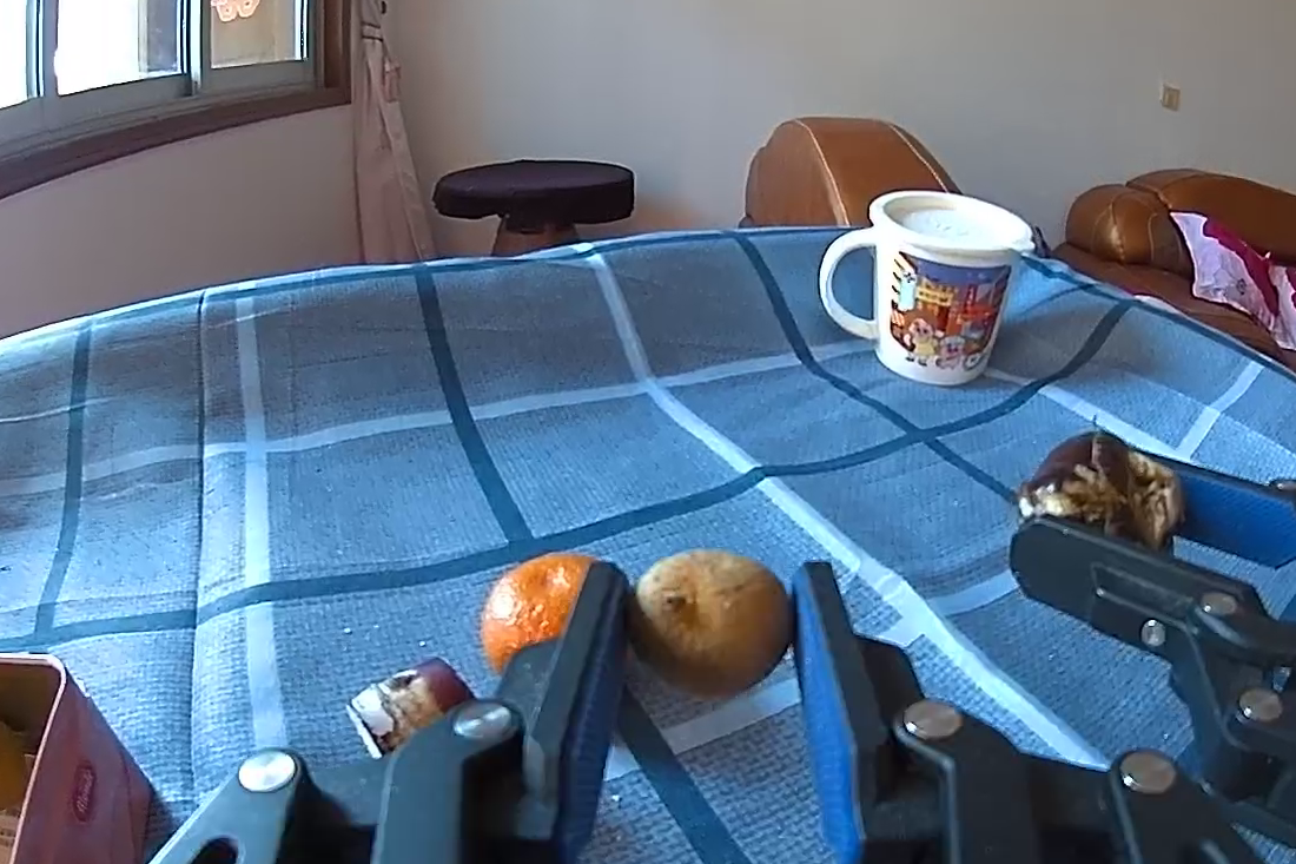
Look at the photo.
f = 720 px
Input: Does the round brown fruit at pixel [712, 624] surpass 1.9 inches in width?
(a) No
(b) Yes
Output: a
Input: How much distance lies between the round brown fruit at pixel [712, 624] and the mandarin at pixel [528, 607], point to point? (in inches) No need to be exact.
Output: 4 inches
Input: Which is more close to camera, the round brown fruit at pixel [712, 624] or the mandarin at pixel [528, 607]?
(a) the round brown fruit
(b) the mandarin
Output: a
